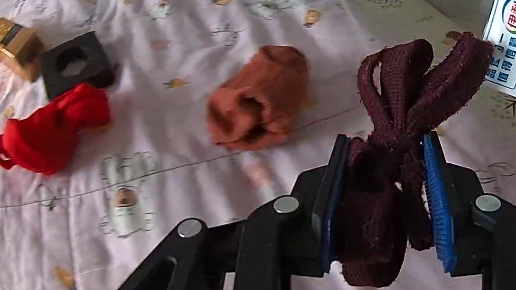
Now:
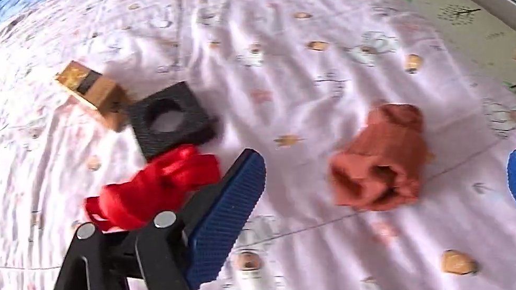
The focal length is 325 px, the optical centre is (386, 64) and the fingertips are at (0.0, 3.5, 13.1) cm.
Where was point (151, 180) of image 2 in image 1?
[46, 115]
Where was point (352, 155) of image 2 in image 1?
[225, 89]
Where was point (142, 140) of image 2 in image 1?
[48, 83]
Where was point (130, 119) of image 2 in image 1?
[42, 67]
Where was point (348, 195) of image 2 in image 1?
[221, 131]
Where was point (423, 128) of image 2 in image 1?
[308, 74]
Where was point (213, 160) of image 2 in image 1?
[102, 96]
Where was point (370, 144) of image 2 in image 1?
[244, 79]
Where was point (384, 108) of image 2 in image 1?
[264, 48]
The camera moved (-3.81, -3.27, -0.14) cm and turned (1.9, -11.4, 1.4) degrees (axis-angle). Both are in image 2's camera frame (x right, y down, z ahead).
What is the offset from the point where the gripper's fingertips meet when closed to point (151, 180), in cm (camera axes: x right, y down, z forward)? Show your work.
Match in image 1: (46, 115)
Lens distortion: too large to triangulate
Depth by eye ≈ 15.3 cm
Right of the camera ≈ -14.7 cm
Down from the camera ≈ 7.3 cm
Offset = (right, down, depth) − fingertips = (-14.7, 7.3, 15.3) − (0.0, 3.5, 13.1) = (-14.7, 3.8, 2.2) cm
Is that point where the fingertips would close? no
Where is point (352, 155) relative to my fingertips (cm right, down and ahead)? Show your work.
Match in image 1: (225, 89)
Lens distortion: significant, but it mostly cancels in the depth
Corrected for the turn = (225, 89) rotated by (-1.9, 11.4, -1.4) degrees = (300, 101)
Disparity in y = 101 − 155 = -54 px
Pixels from centre = 101 − 64 = 37 px
Depth = (focal length × move down − pixels from centre × move ahead) / disparity = (325 × (-3.27) − 37 × (-0.14)) / (-54) = (-1062.75 − (-5.18)) / (-54) = -1057.57 / (-54) = 19.6 cm
Right of the camera ≈ -2.1 cm
Down from the camera ≈ 5.7 cm
Offset = (right, down, depth) − fingertips = (-2.1, 5.7, 19.6) − (0.0, 3.5, 13.1) = (-2.1, 2.2, 6.5) cm
Is that point where the fingertips would close? no
